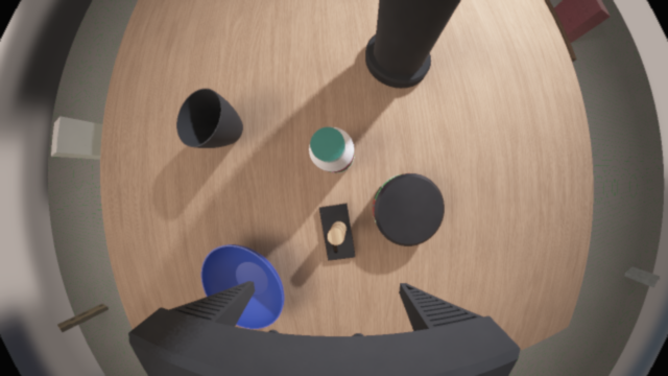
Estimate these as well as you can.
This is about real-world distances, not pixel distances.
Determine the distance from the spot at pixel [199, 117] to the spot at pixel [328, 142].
0.201 metres
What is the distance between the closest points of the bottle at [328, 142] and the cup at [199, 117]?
0.104 metres
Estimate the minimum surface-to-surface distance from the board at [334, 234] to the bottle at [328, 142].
0.038 metres
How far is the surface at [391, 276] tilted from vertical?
90 deg
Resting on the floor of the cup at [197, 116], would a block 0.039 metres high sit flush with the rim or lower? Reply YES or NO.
YES
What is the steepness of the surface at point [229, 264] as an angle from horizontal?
36 deg
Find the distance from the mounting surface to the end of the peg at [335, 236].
0.043 metres
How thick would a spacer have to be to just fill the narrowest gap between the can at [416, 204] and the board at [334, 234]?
0.030 metres
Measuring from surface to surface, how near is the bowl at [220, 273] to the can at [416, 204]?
0.134 metres
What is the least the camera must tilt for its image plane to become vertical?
84 deg
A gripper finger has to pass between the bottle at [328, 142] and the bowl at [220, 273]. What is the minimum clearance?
0.129 metres
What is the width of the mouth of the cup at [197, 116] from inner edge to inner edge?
0.070 metres
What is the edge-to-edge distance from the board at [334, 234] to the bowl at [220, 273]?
0.066 metres
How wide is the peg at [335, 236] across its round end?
0.018 metres
